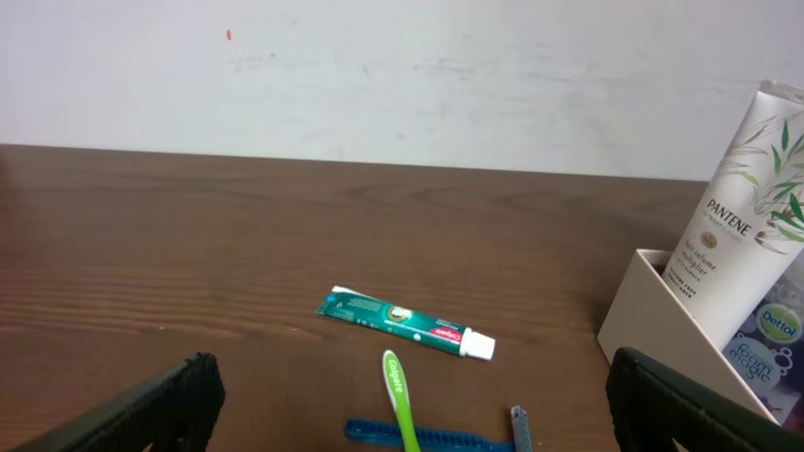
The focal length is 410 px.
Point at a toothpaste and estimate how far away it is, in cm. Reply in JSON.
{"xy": [349, 306], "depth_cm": 33.4}
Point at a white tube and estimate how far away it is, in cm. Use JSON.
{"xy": [741, 244], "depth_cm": 22.3}
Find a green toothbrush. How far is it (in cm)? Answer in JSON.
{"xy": [392, 368], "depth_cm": 27.8}
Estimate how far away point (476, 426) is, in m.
0.265
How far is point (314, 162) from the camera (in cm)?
59.9
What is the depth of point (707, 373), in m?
0.214
